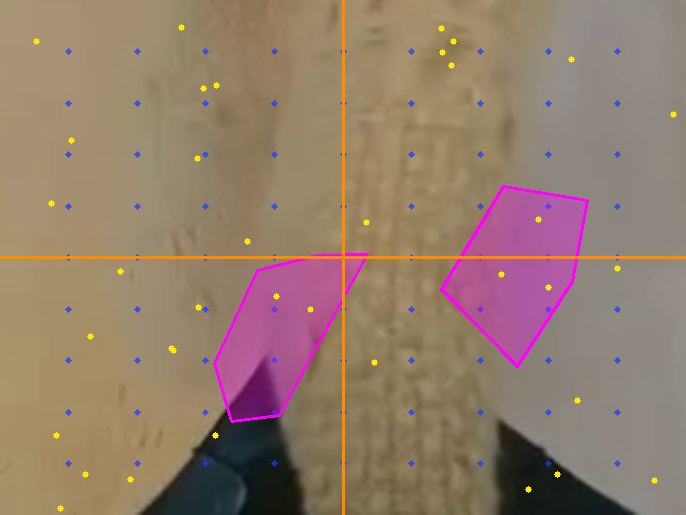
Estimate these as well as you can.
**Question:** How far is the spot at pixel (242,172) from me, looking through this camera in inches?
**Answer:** 7.2

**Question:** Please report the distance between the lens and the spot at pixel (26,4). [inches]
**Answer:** 9.6

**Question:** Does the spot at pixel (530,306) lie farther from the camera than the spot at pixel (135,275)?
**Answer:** Yes

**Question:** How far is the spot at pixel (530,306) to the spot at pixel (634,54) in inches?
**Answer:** 3.4

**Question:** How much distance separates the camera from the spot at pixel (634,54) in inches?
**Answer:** 11.0

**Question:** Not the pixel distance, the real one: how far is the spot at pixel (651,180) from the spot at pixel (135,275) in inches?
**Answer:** 6.0

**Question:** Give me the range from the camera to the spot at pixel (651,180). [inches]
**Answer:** 10.5

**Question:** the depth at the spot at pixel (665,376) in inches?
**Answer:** 9.9

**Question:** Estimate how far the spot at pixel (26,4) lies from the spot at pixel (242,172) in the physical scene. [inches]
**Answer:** 4.1

